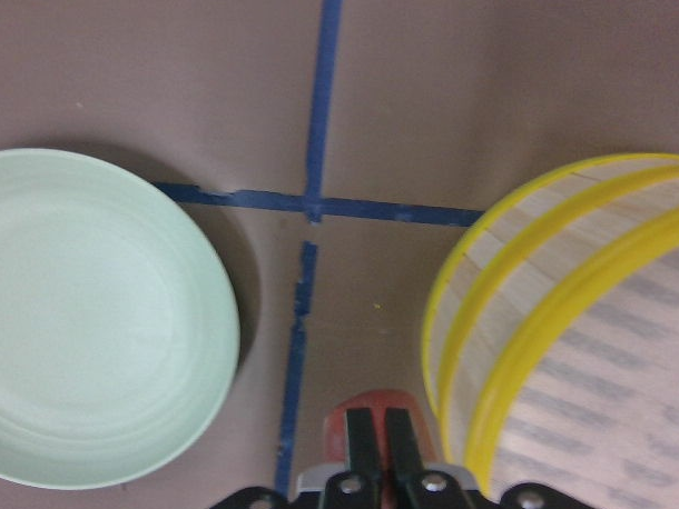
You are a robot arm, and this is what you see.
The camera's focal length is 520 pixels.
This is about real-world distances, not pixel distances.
the point at column 441, row 255–the point at column 97, row 9 distance:
0.228 metres
estimated depth of the point at column 11, row 66:
0.272 metres
deeper object, the point at column 139, row 231 vs the point at column 524, row 403:
The point at column 139, row 231
the point at column 441, row 255 distance to camera:
0.304 metres
the point at column 97, row 9 range from camera:
0.267 metres
the point at column 474, row 322 camera depth:
0.233 metres
